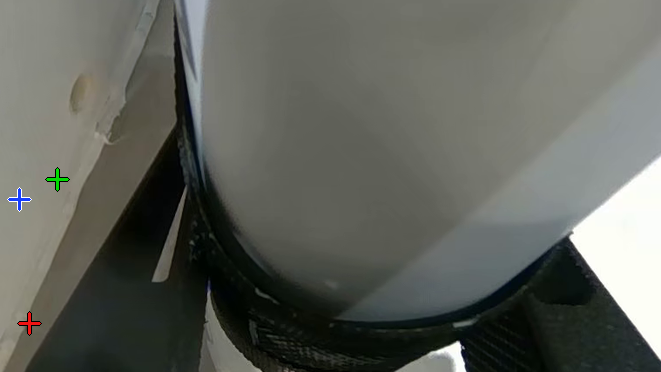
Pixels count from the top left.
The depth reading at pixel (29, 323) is 22 cm.
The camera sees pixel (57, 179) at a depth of 23 cm.
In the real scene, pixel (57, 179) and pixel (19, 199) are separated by 2 cm, point to point.
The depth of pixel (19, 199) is 21 cm.
